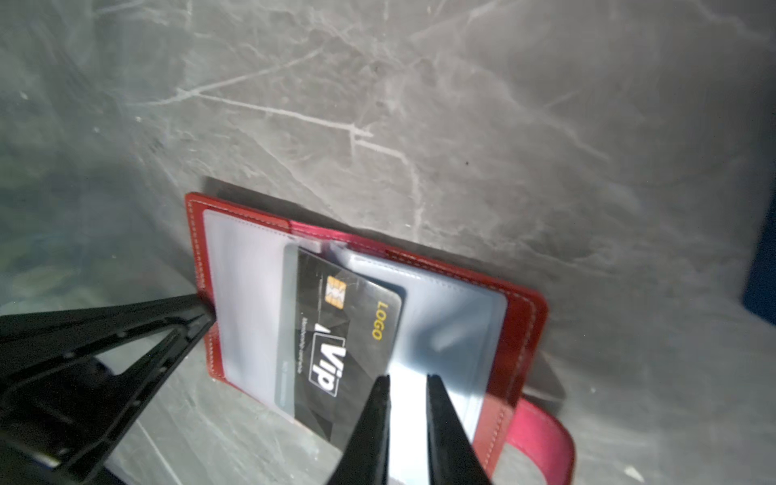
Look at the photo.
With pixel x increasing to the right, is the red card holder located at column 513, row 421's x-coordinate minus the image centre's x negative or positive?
Positive.
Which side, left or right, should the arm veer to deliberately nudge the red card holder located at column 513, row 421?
Right.
